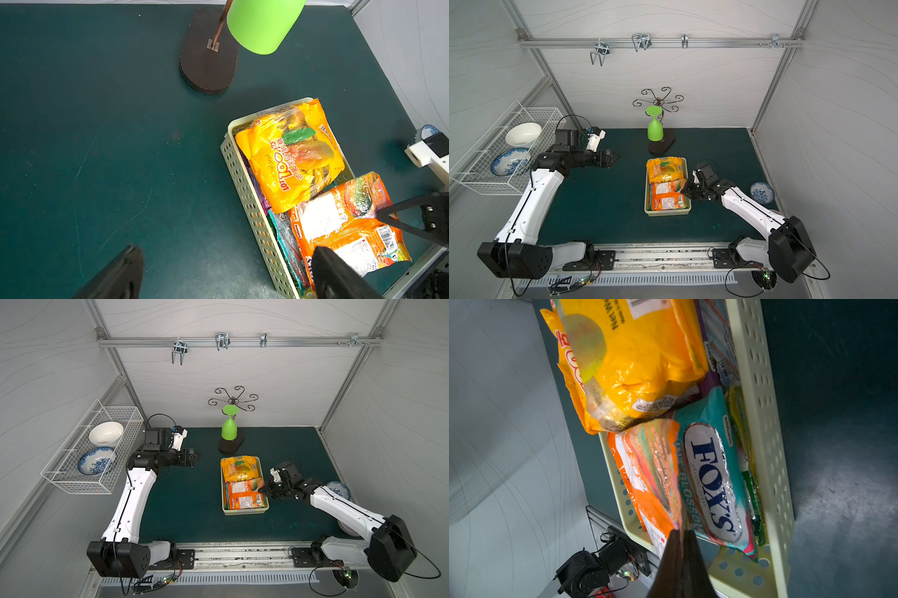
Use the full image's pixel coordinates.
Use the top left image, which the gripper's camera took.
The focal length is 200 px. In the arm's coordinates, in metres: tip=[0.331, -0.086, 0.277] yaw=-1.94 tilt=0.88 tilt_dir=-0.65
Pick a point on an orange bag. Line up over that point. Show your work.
Orange bag: at (345, 228)
Where the gripper would land: (176, 235)
Gap right in the picture: about 0.244 m
Gap up in the picture: about 0.011 m
Picture right, in the arm's axes = (cos(yaw), sin(yaw)) = (cos(-1.94), sin(-1.94)) = (-0.361, -0.933)
Picture up, in the arm's axes = (-sin(yaw), cos(yaw)) = (0.933, -0.361)
Move = gap right * picture right + gap up * picture up = 0.244 * (-0.361, -0.933) + 0.011 * (0.933, -0.361) = (-0.078, -0.232) m
Target = tip + move = (0.331, -0.086) + (-0.078, -0.232) = (0.253, -0.318) m
Distance to move = sqrt((-0.078)^2 + (-0.232)^2) = 0.245 m
Already lined up (within 0.02 m)? 0.245 >= 0.02, so no
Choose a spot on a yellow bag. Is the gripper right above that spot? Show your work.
Yellow bag: at (289, 156)
Where the gripper would land: (176, 235)
Gap right in the picture: about 0.152 m
Gap up in the picture: about 0.108 m
Picture right, in the arm's axes = (cos(yaw), sin(yaw)) = (cos(-1.94), sin(-1.94)) = (-0.361, -0.933)
Picture up, in the arm's axes = (-sin(yaw), cos(yaw)) = (0.933, -0.361)
Move = gap right * picture right + gap up * picture up = 0.152 * (-0.361, -0.933) + 0.108 * (0.933, -0.361) = (0.046, -0.181) m
Target = tip + move = (0.331, -0.086) + (0.046, -0.181) = (0.377, -0.267) m
Distance to move = sqrt(0.046^2 + (-0.181)^2) = 0.187 m
Lined up (within 0.02 m)? 0.187 >= 0.02, so no
